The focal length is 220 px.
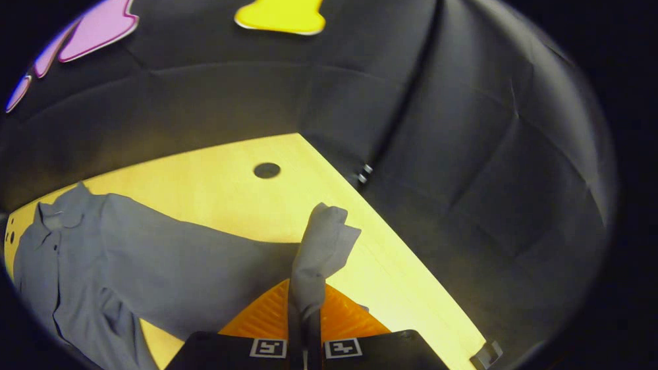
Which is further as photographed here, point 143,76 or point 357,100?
point 357,100

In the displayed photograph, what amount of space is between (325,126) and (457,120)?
34.9 cm

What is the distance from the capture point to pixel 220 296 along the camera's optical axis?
0.165 m

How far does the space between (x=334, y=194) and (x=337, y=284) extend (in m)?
0.184

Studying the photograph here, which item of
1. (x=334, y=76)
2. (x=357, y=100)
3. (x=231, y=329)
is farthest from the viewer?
(x=357, y=100)

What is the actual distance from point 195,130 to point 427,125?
54.5cm

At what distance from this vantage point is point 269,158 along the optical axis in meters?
0.430

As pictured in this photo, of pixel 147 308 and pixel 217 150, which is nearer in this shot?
pixel 147 308

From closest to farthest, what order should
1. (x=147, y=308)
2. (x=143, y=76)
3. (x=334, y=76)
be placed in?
(x=147, y=308) → (x=143, y=76) → (x=334, y=76)

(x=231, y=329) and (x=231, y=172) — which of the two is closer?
(x=231, y=329)

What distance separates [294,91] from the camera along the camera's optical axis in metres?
0.427

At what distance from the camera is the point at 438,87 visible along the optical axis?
16.82 inches

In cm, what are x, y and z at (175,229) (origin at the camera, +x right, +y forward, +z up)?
(-19.6, 21.4, -6.4)

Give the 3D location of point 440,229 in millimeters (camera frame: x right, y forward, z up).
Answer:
(330, 543, -140)

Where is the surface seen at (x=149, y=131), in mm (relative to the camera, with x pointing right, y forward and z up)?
(-345, 291, 127)

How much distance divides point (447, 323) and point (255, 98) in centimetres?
55.3

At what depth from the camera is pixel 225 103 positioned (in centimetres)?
35.9

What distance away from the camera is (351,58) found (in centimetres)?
41.4

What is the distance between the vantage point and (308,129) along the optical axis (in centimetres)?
54.9

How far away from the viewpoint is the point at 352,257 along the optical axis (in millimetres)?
270

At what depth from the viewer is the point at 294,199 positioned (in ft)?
1.120

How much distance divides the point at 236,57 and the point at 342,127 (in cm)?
34.2

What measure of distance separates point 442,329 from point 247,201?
36.0 centimetres
